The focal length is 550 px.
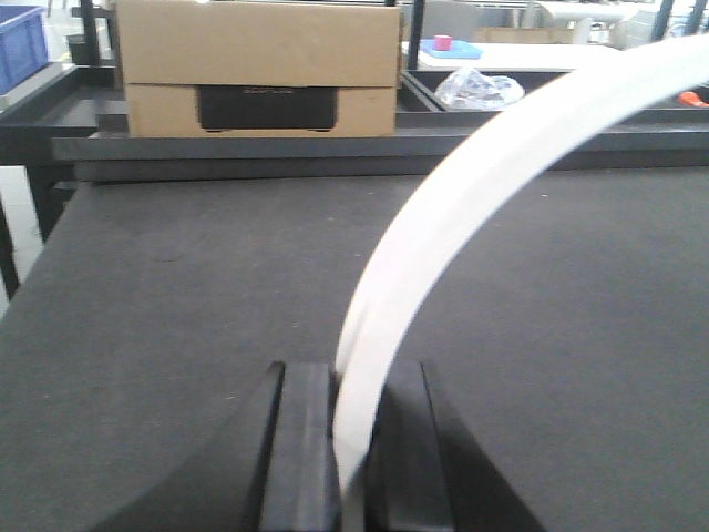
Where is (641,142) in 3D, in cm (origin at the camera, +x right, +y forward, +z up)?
(58.9, 108.2, 19.4)

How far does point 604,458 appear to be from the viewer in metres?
0.488

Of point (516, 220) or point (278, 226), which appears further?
point (516, 220)

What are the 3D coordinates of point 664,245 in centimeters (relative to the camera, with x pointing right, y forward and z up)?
(49.0, 83.7, -0.6)

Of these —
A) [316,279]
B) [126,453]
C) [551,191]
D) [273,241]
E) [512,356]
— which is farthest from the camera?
[551,191]

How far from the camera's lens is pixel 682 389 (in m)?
0.568

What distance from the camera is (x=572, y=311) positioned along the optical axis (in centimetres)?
67.8

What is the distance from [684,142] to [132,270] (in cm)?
106.0

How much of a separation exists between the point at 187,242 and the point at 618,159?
0.846m

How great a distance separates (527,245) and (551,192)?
219mm

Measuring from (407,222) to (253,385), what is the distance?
0.477 meters

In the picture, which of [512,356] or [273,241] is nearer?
[512,356]

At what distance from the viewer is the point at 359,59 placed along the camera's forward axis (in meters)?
0.931

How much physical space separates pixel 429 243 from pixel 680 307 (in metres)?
0.738

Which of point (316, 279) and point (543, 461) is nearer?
point (543, 461)

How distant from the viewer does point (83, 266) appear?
0.715 meters

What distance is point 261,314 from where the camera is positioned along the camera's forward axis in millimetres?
642

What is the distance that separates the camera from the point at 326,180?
99.0 cm

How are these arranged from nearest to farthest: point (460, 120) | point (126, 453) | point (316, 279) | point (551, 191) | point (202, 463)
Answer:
point (202, 463) < point (126, 453) < point (316, 279) < point (551, 191) < point (460, 120)

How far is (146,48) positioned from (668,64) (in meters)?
0.896

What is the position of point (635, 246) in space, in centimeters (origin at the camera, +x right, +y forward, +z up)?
(44.2, 83.0, -0.8)

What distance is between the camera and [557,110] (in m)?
0.089

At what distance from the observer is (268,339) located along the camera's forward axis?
605 mm
